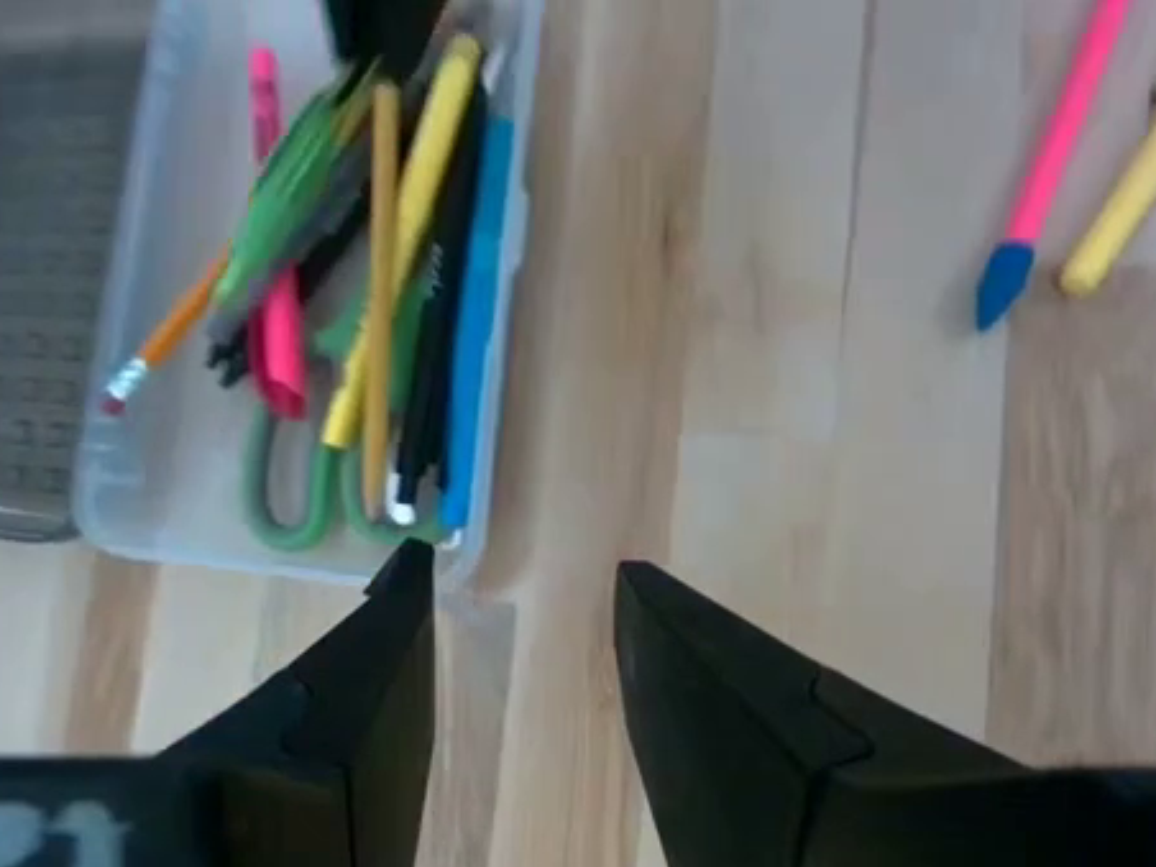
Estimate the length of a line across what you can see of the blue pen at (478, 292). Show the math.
Physical span ≈ 13.2 cm
Endpoints: (451, 530), (499, 119)
Apparent span = √((499 − 451)² + (530 − 119)²) = 414 px
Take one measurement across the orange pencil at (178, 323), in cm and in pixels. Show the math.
Physical span ≈ 5.8 cm
Endpoints: (103, 410), (222, 273)
Apparent span = √((222 − 103)² + (410 − 273)²) = 181 px
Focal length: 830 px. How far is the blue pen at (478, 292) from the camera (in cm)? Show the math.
Distance from the camera = focal length × physical span / apparent span = 830 × 13.2 / 414 = 26.5 cm
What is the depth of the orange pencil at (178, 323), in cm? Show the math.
Distance from the camera = focal length × physical span / apparent span = 830 × 5.8 / 181 = 26.6 cm
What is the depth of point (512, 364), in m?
0.272
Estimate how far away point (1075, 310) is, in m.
0.230
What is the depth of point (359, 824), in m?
0.060
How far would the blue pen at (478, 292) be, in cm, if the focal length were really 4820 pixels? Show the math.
Distance from the camera = focal length × physical span / apparent span = 4820 × 13.2 / 414 = 153.7 cm
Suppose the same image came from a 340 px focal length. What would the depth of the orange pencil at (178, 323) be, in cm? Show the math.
Distance from the camera = focal length × physical span / apparent span = 340 × 5.8 / 181 = 10.9 cm
